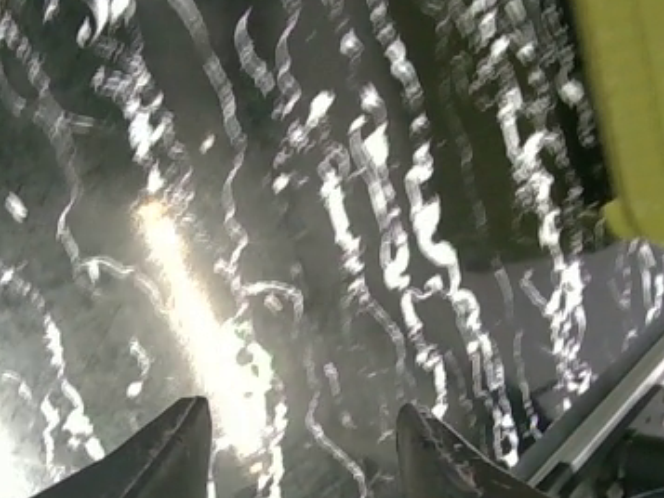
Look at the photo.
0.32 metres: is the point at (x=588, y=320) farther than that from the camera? Yes
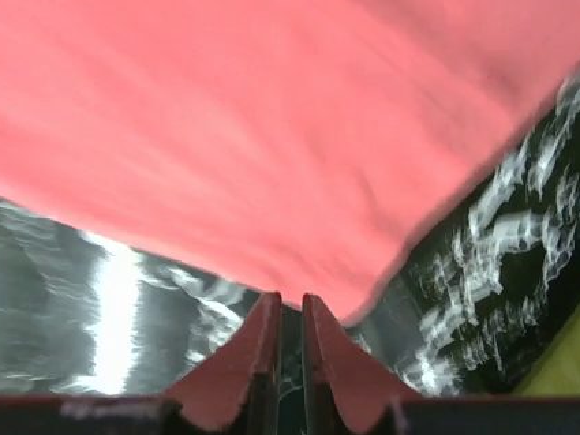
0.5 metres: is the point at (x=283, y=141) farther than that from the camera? No
